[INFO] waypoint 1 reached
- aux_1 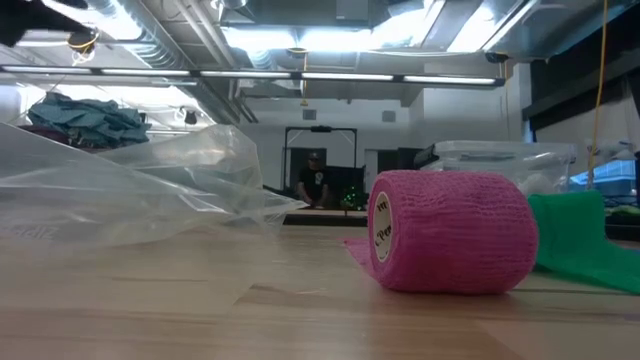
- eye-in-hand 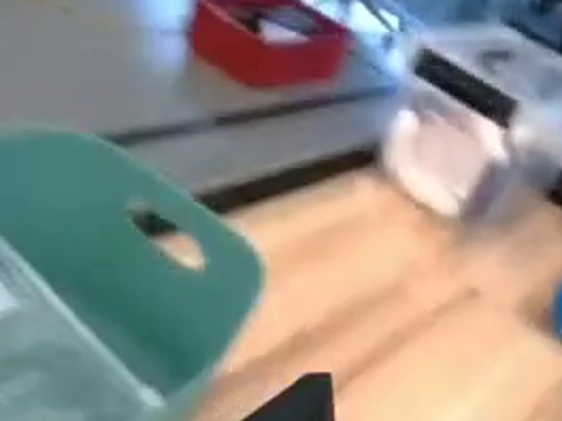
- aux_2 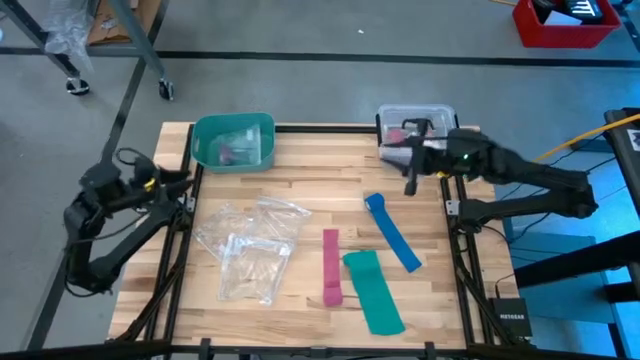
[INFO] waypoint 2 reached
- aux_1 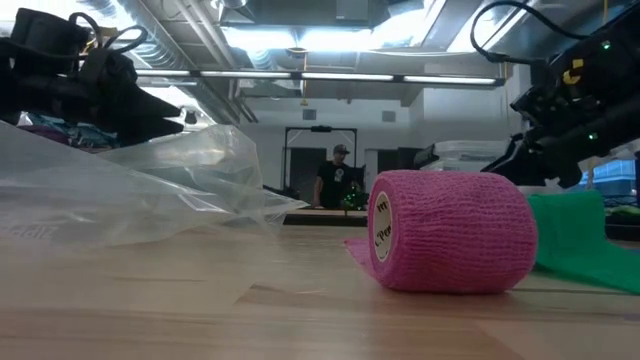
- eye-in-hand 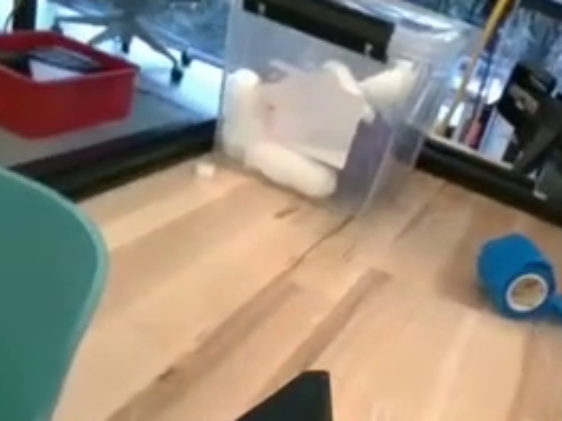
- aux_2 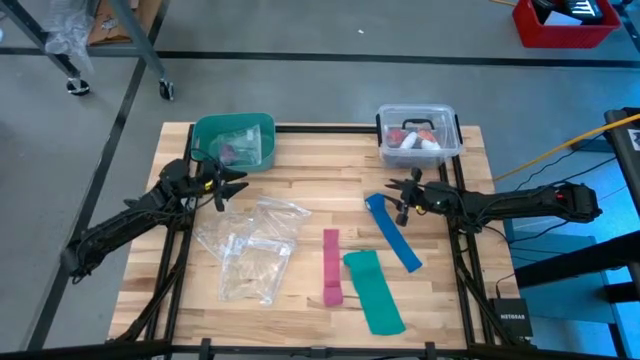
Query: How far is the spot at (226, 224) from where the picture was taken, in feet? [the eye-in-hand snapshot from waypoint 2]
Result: About 1.7 ft.
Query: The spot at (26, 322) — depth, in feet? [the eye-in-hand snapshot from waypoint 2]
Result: 0.7 ft.
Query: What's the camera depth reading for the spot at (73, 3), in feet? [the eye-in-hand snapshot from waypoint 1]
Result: Close to 10.4 ft.
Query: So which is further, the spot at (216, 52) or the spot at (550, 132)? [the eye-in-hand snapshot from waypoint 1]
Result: The spot at (216, 52) is further.
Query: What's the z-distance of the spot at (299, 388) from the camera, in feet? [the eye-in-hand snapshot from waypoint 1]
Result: 0.3 ft, roughly.
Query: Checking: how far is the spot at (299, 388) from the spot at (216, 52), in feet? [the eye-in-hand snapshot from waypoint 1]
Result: Roughly 10.2 ft in a straight line.
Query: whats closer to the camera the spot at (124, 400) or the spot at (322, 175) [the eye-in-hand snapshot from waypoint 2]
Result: Should be the spot at (124, 400).
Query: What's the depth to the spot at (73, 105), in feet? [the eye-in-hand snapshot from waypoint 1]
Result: That's 8.0 ft.
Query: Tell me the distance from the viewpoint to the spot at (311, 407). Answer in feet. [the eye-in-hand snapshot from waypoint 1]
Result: Maybe 0.3 ft.
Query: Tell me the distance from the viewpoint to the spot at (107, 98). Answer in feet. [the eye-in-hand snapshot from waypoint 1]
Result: Around 8.4 ft.
